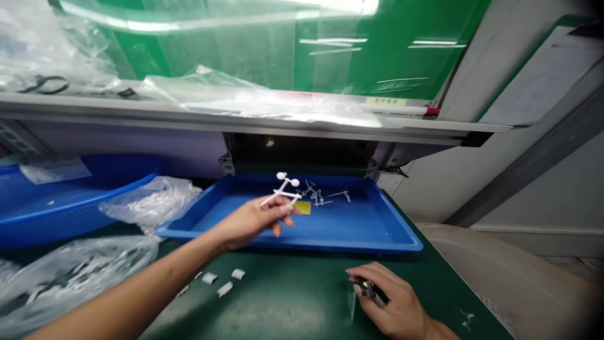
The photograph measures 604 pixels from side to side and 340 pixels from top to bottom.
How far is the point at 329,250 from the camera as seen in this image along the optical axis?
35.9cm

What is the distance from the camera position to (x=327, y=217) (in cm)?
45.9

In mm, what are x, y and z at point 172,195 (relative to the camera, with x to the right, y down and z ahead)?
(-304, 76, 335)

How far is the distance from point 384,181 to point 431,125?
0.344 meters

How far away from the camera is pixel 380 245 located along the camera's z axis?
0.326m

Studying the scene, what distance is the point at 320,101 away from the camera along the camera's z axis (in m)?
0.366

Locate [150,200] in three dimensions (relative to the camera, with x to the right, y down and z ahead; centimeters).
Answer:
(-40.3, 10.4, 38.3)

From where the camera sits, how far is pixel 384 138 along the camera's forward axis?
28.1 centimetres

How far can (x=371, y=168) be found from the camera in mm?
495

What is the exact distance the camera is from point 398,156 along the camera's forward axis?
541 mm

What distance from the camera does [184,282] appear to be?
19.6cm

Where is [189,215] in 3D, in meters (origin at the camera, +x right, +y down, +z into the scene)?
(-0.299, 0.152, 0.378)

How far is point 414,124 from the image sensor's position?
0.892 ft
